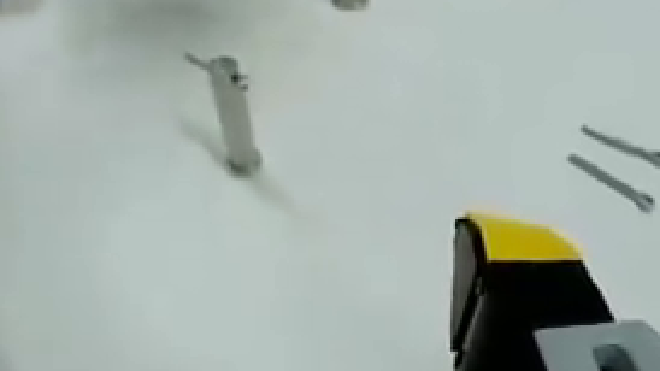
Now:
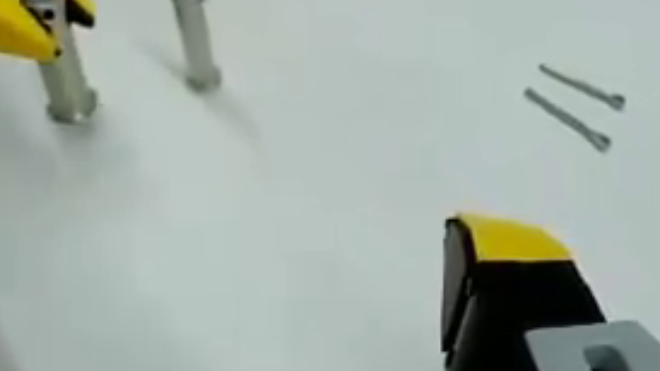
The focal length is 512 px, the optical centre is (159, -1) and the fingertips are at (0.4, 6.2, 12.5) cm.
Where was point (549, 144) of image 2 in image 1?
[593, 207]
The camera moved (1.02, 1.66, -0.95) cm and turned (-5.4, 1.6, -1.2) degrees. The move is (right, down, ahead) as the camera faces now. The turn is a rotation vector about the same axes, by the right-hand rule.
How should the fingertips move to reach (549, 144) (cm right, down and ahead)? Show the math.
Same point in image 1: (593, 207)
Lens distortion: too large to triangulate
Depth ≈ 16.7 cm
Right of the camera ≈ 16.8 cm
Down from the camera ≈ 6.3 cm
Offset = (right, down, depth) - fingertips = (16.8, 6.3, 16.7) - (0.4, 6.2, 12.5) = (16.4, 0.1, 4.2) cm
Is that point where the fingertips would close? no
